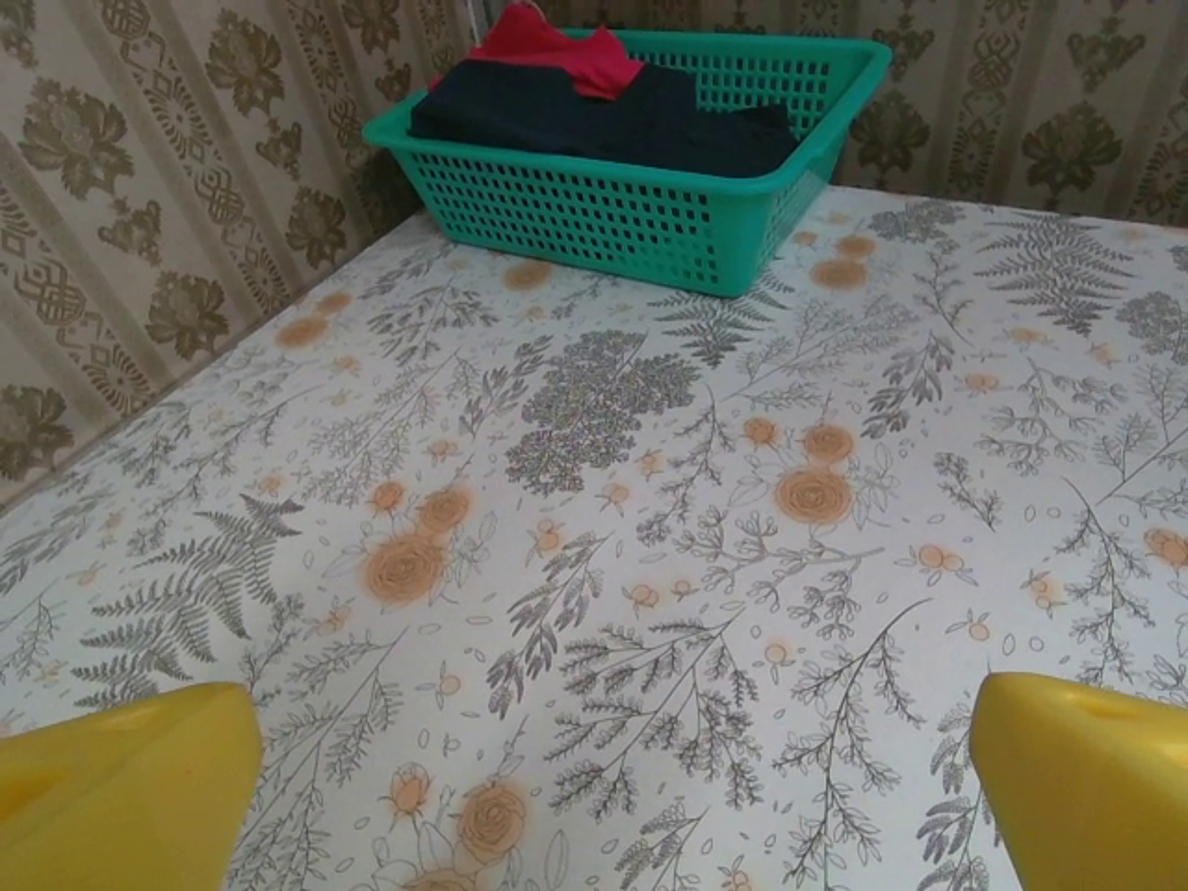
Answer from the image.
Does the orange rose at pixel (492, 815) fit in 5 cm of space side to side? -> yes
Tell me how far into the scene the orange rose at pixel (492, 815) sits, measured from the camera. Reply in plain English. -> The orange rose at pixel (492, 815) is at a depth of 28.7 cm.
